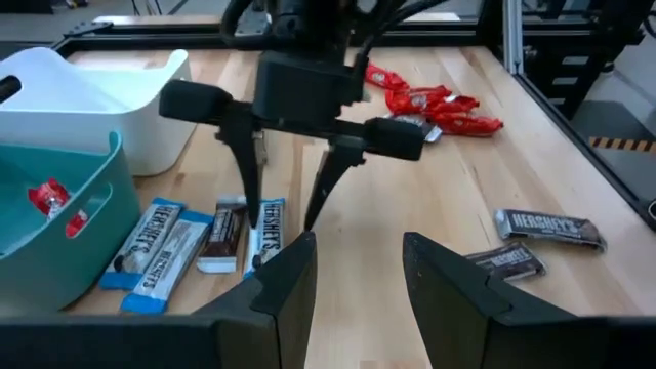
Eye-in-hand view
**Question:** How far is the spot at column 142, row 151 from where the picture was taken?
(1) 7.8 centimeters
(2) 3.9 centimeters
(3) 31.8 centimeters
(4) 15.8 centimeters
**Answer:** 3

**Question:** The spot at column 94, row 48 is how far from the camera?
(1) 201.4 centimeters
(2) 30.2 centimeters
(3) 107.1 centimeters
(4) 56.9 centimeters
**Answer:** 4

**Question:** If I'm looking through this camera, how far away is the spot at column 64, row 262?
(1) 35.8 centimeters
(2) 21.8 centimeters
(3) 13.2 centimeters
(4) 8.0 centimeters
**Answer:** 2

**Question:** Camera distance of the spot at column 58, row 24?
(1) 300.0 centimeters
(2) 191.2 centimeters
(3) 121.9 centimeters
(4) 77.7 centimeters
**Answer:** 1

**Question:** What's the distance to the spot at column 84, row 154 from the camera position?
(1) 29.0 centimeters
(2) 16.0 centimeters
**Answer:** 1

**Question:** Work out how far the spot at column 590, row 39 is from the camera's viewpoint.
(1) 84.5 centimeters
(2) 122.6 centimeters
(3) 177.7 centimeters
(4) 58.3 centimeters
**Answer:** 4

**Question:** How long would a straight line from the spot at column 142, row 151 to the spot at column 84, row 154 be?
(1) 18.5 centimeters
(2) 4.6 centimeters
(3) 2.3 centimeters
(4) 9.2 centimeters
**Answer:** 2

